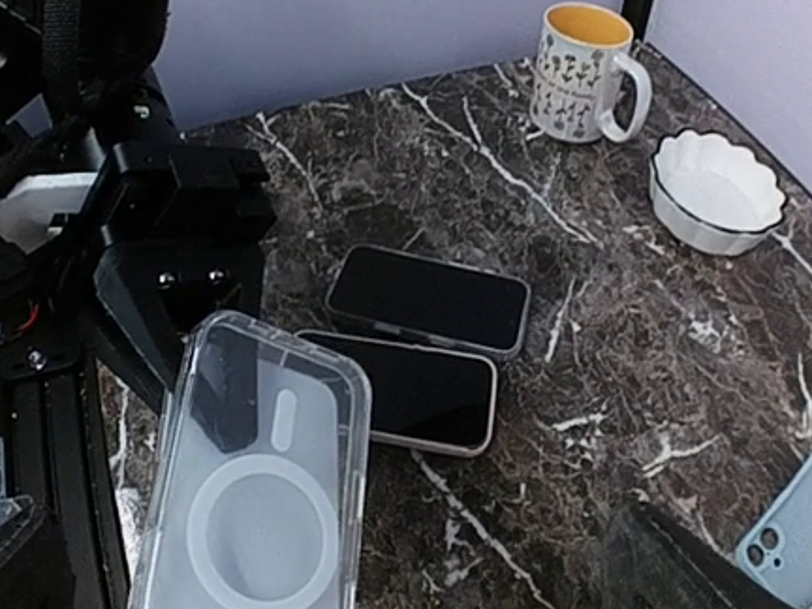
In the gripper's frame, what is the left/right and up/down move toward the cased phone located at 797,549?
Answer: Right 31.3cm, then down 25.1cm
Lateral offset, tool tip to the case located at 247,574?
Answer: Left 2.9cm
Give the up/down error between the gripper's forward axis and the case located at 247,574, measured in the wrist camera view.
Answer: Down 9.1cm
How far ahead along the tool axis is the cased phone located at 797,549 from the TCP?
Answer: 13.2cm
